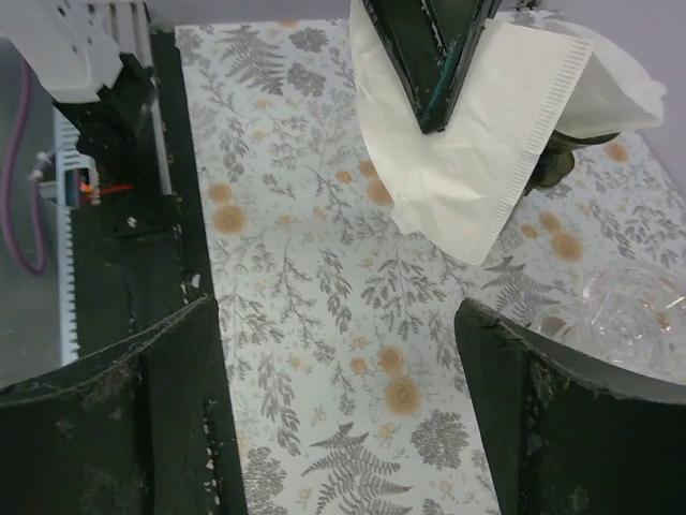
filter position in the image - (x=488, y=141)
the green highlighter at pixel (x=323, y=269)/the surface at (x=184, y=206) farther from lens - green highlighter not visible
